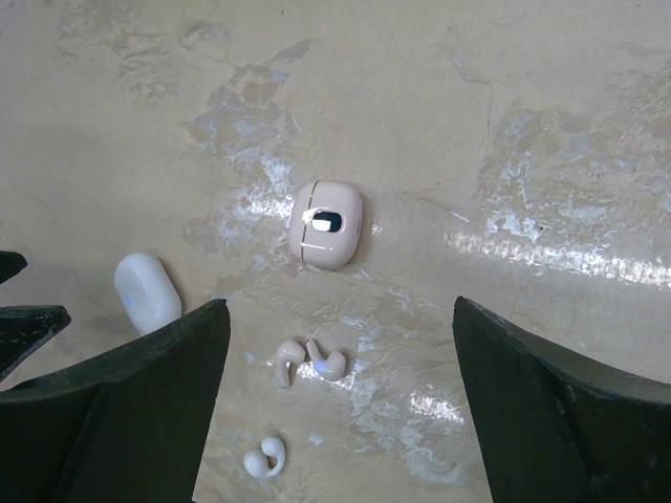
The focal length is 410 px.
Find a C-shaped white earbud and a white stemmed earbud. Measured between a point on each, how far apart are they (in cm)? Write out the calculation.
C-shaped white earbud: at (257, 466), depth ≈ 25.9 cm
White stemmed earbud: at (331, 367), depth ≈ 24.9 cm
Difference in the image plane ≈ 8.2 cm
Depth difference = 25.9 - 24.9 = 1.0 cm
Total distance = sqrt(difference in the image plane^2 + depth difference^2) = sqrt(8.2^2 + 1.0^2) = 8.3 cm
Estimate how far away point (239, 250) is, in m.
0.295
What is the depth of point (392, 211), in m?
0.260
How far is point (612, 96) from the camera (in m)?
0.225
